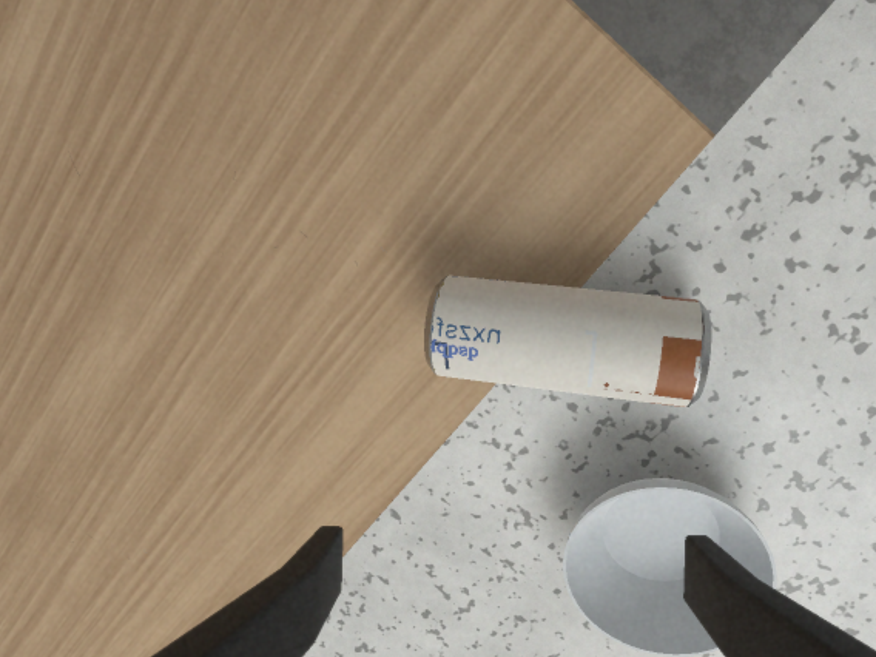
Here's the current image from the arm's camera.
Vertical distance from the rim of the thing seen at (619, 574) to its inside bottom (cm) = 3.4cm
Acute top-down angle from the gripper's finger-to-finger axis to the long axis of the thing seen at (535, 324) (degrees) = 1 degree
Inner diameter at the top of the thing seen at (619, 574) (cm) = 10.7cm
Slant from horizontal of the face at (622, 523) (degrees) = 0 degrees
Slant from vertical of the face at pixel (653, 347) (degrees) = 69 degrees
